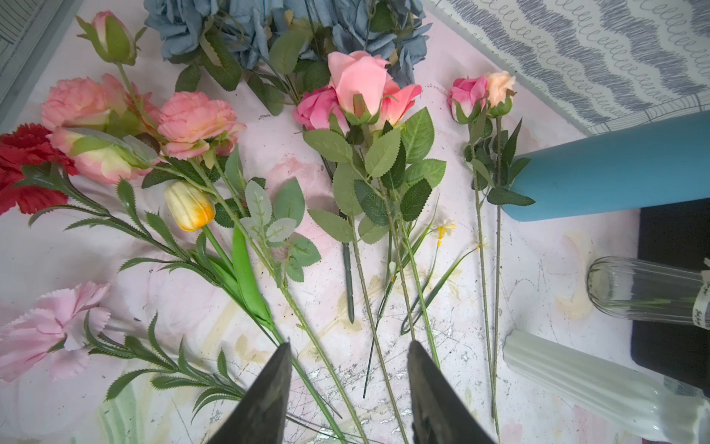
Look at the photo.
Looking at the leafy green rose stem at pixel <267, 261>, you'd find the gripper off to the right in this shot.
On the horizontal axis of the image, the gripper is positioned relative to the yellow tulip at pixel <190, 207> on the right.
